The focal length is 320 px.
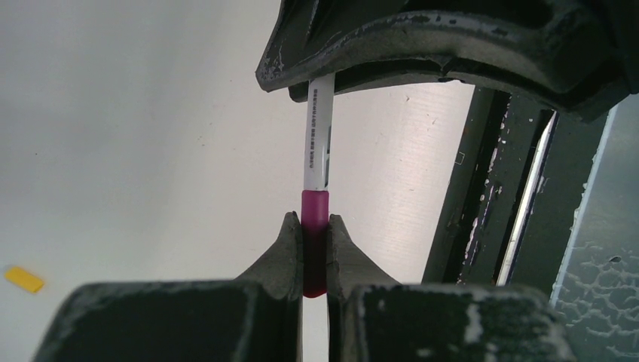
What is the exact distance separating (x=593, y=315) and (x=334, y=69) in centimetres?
46.8

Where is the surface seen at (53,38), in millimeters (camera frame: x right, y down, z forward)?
(-246, -131, 295)

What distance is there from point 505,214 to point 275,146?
0.266 meters

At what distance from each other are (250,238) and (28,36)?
0.902 ft

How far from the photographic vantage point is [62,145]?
12.05 inches

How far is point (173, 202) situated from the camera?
32.4 centimetres

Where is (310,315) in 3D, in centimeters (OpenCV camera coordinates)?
(-0.2, 3.0, 7.2)

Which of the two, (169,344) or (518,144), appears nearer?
(169,344)

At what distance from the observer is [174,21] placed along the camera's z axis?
304 millimetres

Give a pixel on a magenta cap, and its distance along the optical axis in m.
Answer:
(316, 204), 0.127 m

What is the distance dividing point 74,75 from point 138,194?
124 mm

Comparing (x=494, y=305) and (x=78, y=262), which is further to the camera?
(x=78, y=262)

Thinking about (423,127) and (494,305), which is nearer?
(494,305)

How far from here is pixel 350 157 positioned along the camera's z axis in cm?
33.8

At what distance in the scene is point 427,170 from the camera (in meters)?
0.349

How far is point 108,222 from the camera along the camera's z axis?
319 millimetres

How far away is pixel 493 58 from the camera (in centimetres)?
7.0

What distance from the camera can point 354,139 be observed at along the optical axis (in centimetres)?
33.6
